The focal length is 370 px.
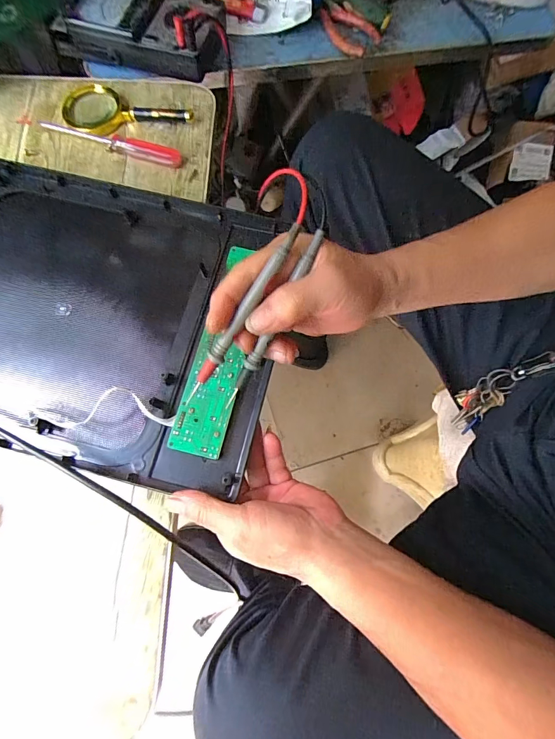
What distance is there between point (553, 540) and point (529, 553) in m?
0.024

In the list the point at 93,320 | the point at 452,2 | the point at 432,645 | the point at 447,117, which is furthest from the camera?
the point at 447,117

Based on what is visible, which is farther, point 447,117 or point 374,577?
point 447,117

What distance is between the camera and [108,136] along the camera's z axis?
0.424 meters

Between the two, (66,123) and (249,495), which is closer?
(249,495)

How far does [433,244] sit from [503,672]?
301mm

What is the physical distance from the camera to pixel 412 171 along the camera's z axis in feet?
1.265

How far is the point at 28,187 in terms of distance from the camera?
1.318 feet

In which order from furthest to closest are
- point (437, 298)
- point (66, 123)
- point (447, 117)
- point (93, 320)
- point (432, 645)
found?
point (447, 117), point (66, 123), point (93, 320), point (437, 298), point (432, 645)

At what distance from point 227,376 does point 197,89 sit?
370mm

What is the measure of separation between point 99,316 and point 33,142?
246mm

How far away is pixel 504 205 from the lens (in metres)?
0.325

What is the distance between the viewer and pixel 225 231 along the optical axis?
38.7 centimetres

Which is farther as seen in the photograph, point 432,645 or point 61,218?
point 61,218

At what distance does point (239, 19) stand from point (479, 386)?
575 millimetres

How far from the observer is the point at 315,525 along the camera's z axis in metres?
0.281

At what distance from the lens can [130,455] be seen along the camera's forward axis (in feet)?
1.080

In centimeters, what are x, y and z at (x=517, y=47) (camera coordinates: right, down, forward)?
(35.6, -47.7, 54.3)

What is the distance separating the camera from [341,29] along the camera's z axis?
501 mm

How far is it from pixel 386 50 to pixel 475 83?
390 millimetres

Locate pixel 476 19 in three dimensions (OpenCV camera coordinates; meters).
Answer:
(0.288, -0.507, 0.531)

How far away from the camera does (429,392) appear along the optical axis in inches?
33.11

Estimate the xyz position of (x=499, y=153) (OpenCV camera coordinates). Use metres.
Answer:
(0.476, -0.464, 0.788)
